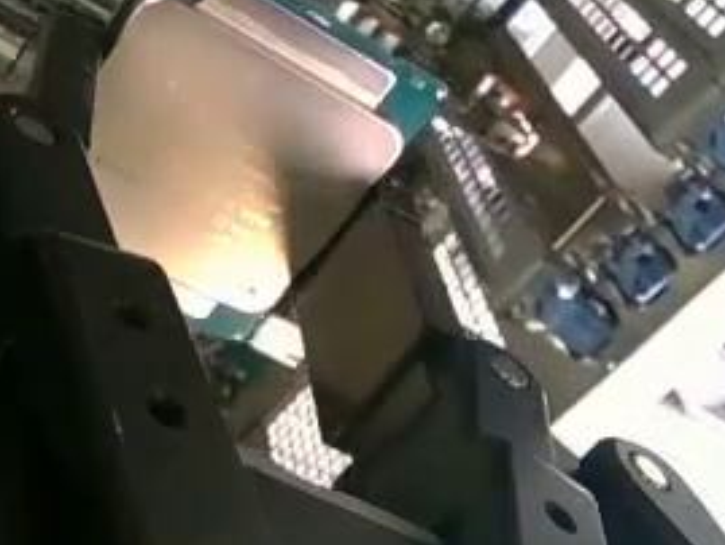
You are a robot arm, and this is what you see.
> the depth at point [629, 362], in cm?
27.1cm
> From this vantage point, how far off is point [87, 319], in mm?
81mm
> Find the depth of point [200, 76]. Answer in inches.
5.5in
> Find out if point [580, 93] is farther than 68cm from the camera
no
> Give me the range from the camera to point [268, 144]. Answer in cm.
14.6cm
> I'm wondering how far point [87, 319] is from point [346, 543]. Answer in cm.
2.7cm
